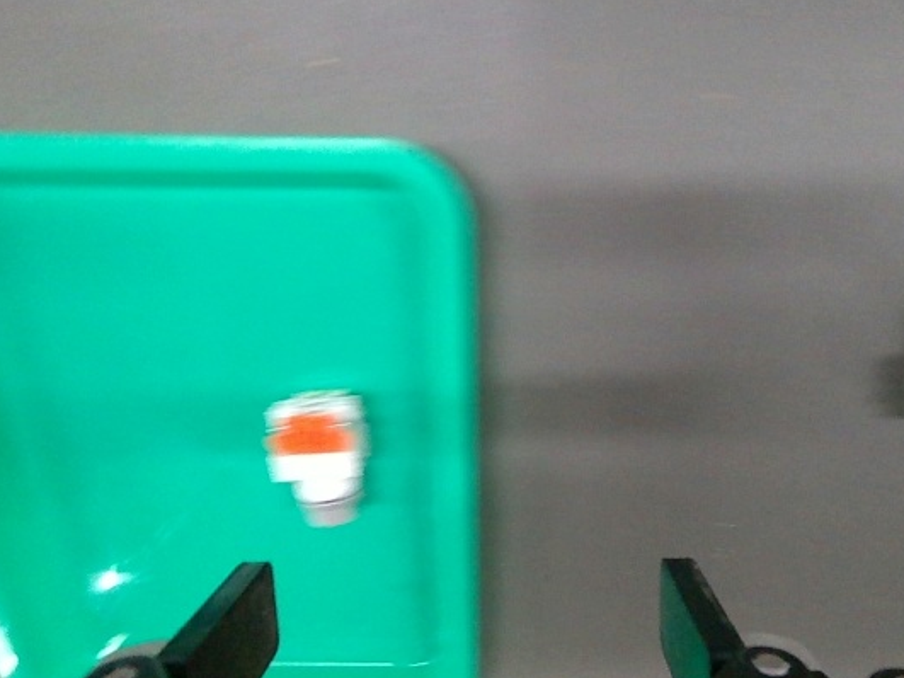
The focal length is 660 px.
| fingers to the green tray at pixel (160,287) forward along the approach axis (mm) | 155 |
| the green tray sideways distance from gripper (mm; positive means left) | 157 |
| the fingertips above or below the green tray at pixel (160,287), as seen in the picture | below |
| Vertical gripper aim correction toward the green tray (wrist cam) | up |
